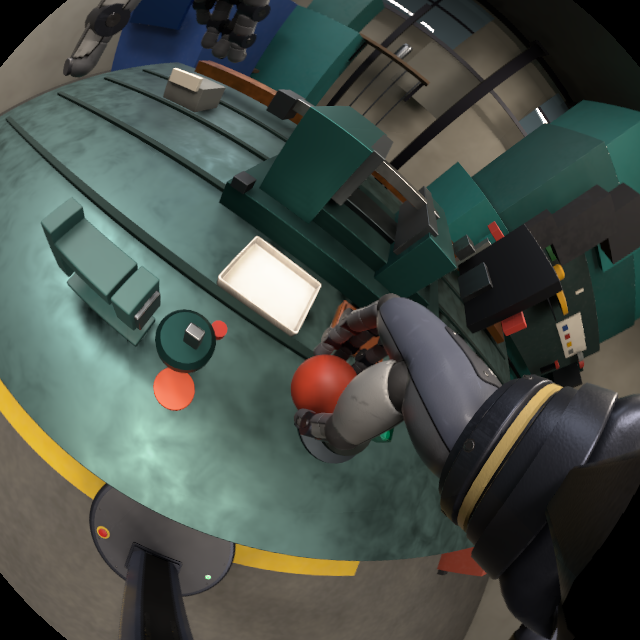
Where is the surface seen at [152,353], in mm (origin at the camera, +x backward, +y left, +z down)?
(-281, 230, 46)

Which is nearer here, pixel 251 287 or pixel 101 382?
pixel 101 382

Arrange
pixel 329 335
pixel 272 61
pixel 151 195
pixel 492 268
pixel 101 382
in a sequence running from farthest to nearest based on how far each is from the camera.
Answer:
pixel 272 61, pixel 492 268, pixel 151 195, pixel 101 382, pixel 329 335

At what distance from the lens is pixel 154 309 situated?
227 mm

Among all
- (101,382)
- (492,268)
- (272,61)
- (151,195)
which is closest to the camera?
(101,382)

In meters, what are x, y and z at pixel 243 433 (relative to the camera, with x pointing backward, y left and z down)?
(-0.311, 0.108, 0.161)

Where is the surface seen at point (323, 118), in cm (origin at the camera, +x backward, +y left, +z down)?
(-30.2, -0.6, -32.4)

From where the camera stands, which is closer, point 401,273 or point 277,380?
point 277,380

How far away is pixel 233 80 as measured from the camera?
617 mm

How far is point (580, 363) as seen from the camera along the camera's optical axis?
1.210 meters

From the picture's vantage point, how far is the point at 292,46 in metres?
1.369

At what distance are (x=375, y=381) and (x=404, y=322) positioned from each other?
31mm

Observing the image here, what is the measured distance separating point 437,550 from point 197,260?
2.872 ft

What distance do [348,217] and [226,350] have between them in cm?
36.7

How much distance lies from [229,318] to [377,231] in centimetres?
38.6

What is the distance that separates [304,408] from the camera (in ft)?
0.565

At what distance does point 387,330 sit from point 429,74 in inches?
144.01

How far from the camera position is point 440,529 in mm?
422

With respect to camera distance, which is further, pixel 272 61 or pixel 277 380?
pixel 272 61

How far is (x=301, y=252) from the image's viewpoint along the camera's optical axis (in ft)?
1.591

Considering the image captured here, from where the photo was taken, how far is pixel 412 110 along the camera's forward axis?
2398 mm

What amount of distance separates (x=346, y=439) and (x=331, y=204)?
0.481m

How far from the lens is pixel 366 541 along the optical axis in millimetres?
323
